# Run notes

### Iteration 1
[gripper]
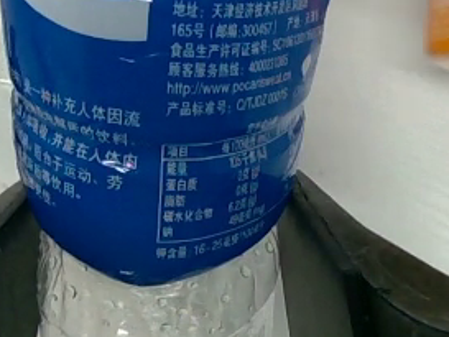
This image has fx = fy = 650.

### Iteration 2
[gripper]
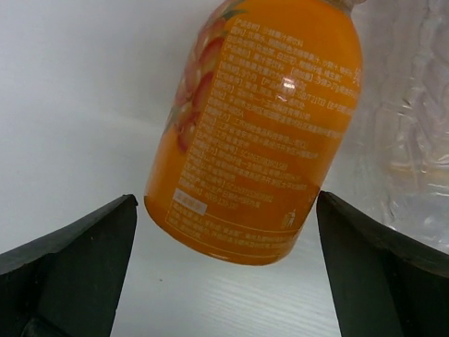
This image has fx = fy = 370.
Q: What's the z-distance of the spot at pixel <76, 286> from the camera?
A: 9.7 centimeters
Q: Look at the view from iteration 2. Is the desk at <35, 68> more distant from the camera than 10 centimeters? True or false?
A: true
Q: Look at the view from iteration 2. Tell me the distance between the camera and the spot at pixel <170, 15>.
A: 16.2 centimeters
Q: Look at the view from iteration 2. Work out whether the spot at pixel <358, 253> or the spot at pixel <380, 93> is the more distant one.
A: the spot at pixel <380, 93>
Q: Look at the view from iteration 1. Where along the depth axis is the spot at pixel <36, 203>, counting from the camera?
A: 11.6 centimeters
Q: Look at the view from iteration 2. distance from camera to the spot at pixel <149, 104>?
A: 18.4 centimeters
